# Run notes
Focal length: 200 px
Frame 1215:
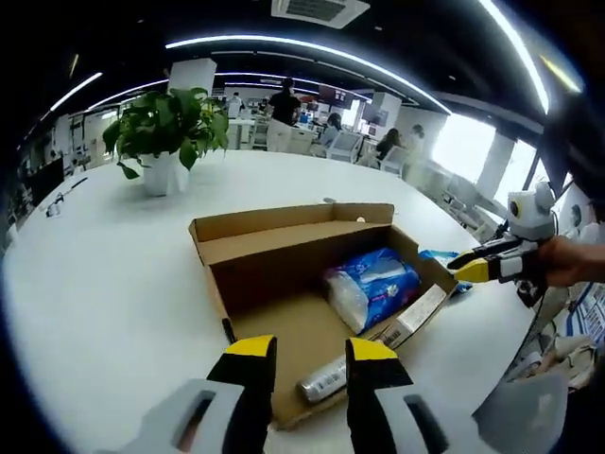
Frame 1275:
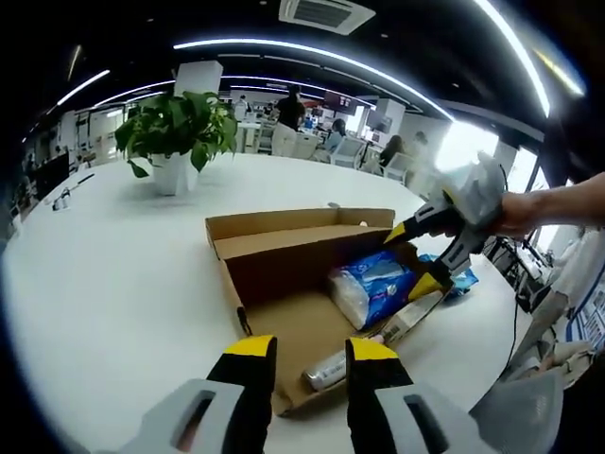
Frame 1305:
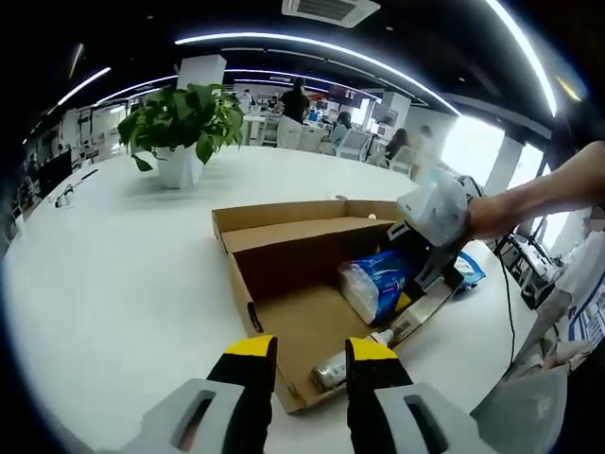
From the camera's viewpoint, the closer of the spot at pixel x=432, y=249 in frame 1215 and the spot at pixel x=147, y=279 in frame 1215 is the spot at pixel x=147, y=279 in frame 1215.
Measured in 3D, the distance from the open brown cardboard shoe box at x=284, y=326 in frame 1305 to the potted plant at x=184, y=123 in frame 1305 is 17.6 inches.
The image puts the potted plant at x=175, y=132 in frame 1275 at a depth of 12.2 inches.
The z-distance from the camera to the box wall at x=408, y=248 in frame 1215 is 11.7 inches.
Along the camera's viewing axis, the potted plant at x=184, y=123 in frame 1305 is 12.1 inches out.
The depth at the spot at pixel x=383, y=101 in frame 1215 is 163.4 inches.
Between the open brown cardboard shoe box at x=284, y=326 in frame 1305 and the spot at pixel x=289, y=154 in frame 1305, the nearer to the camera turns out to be the open brown cardboard shoe box at x=284, y=326 in frame 1305.
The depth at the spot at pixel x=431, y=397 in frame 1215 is 1.7 inches.
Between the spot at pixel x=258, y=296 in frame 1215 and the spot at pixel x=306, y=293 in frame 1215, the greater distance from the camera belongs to the spot at pixel x=306, y=293 in frame 1215.
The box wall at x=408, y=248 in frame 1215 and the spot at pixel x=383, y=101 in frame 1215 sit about 228.9 inches from each other.
